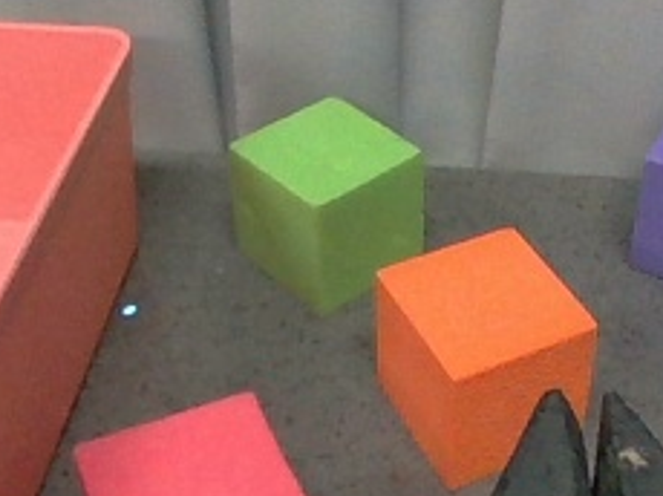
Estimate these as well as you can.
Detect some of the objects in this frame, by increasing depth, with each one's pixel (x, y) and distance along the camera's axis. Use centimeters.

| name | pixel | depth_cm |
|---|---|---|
| orange cube | [471, 335] | 40.6 |
| green cube | [327, 197] | 47.2 |

